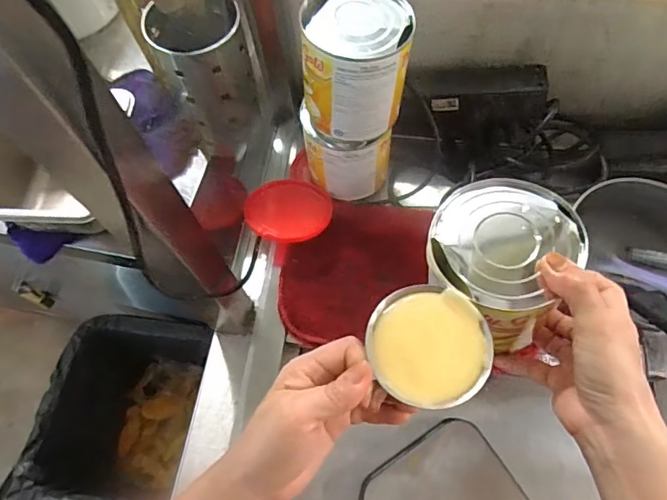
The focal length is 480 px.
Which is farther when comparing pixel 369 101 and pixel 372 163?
pixel 372 163

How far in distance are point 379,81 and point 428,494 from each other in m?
0.393

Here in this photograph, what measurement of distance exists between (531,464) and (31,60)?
1.745 feet

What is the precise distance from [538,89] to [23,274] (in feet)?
3.222

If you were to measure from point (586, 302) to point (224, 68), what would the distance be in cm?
44.5

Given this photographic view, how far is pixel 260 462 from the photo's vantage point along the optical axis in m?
0.265

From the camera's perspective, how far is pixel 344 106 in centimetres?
44.3

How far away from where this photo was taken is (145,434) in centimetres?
106.5

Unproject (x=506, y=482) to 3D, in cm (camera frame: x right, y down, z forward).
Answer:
(17.1, 22.9, 46.3)

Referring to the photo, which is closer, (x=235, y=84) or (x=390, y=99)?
(x=390, y=99)

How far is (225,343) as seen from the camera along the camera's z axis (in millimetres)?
529

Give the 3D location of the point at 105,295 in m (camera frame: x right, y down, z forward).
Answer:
(-0.513, 0.102, 1.094)

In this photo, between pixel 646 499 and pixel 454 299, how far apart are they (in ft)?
0.481

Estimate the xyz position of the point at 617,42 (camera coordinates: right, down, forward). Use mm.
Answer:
(327, -240, 533)

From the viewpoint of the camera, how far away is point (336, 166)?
51.7 cm

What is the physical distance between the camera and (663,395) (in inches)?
19.19

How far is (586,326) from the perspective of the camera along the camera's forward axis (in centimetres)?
27.6

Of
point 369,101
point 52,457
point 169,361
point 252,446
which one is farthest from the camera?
point 169,361

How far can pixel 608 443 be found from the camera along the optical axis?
0.882 feet

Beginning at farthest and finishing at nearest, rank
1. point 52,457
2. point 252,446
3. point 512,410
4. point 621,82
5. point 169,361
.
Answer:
point 169,361 → point 52,457 → point 621,82 → point 512,410 → point 252,446

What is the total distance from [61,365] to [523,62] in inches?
36.21

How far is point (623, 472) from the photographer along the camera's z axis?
26.1 centimetres

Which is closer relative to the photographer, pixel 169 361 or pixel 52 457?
pixel 52 457
